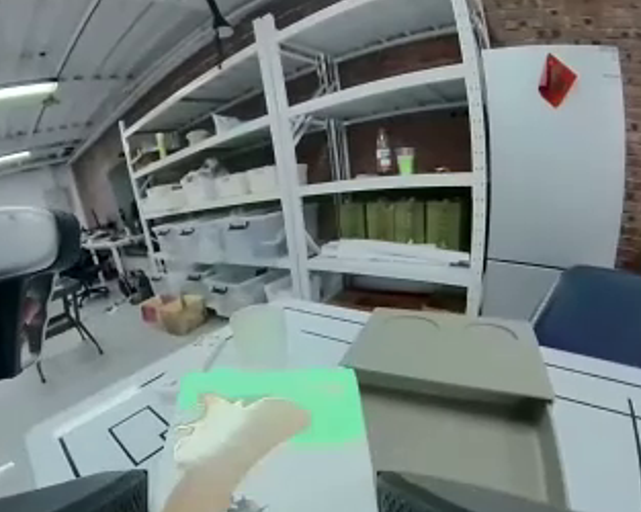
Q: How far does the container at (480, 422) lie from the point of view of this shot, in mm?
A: 301 millimetres or so.
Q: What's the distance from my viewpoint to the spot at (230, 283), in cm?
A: Around 213.8 centimetres.
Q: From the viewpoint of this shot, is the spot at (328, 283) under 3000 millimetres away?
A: Yes.
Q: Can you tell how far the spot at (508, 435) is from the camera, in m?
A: Depth: 0.279 metres.
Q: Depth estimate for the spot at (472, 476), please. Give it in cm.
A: About 23.8 centimetres from the camera.
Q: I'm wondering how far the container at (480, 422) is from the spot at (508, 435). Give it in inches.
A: approx 1.3 inches
